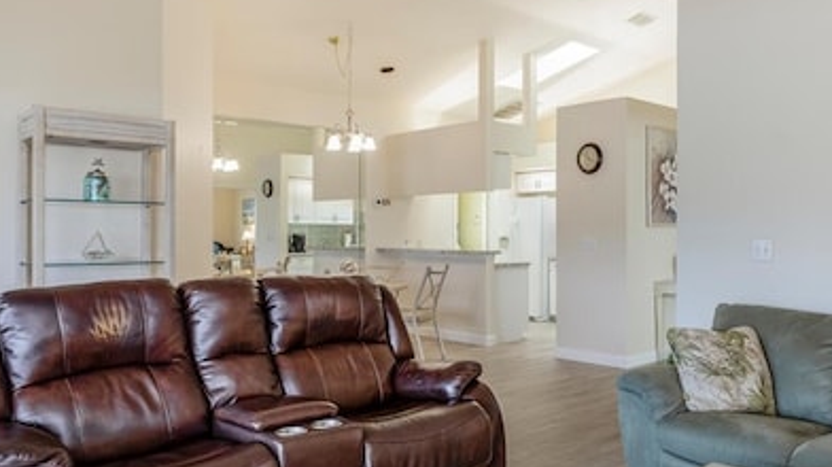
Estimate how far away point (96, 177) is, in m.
4.434
